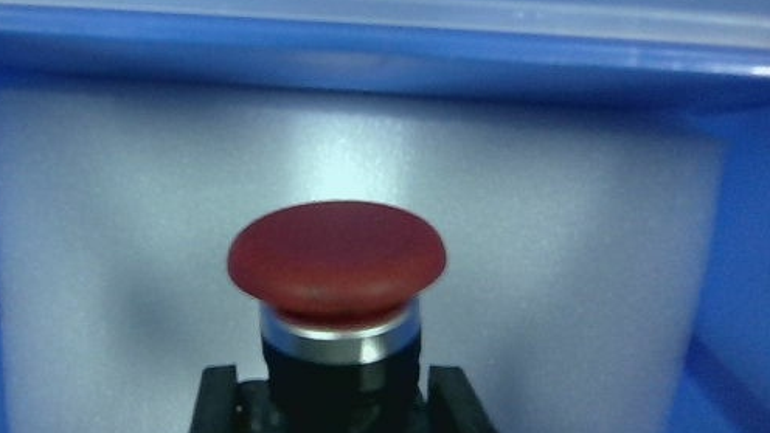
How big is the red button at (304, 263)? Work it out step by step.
Real span ≈ 4.1 cm
Opposite edges: (228, 263), (444, 263)
Span in pixels = 444 - 228 = 216 px
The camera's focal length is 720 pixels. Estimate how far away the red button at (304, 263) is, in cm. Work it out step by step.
Distance from the camera = focal length * real span / span in pixels = 720 * 4.1 / 216 = 13.7 cm
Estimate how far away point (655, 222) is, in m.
0.175
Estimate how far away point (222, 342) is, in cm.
18.8
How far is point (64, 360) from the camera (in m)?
0.191
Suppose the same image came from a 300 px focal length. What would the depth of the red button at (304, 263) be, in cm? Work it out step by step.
Distance from the camera = focal length * real span / span in pixels = 300 * 4.1 / 216 = 5.7 cm
